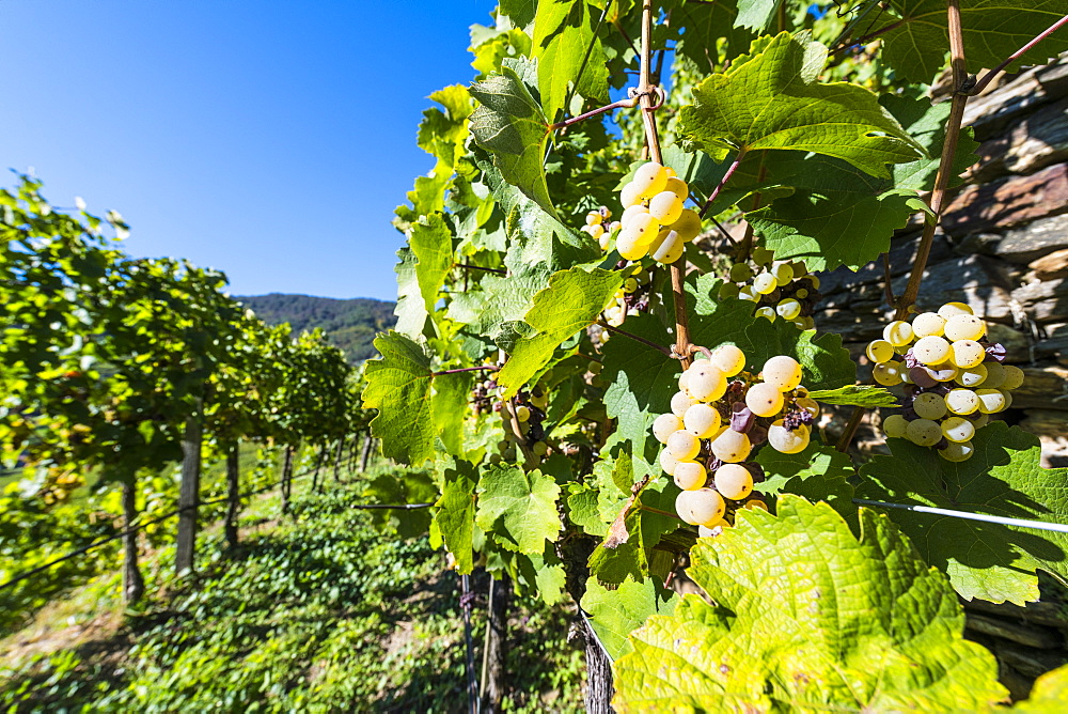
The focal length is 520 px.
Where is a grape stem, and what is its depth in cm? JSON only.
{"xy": [634, 338], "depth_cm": 25.6}
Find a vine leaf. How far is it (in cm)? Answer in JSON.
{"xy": [792, 109], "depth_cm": 20.3}
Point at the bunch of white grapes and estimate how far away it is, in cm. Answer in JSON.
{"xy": [729, 431], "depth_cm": 20.6}
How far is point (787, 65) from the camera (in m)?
0.193
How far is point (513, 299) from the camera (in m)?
0.281
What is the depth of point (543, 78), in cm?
28.0
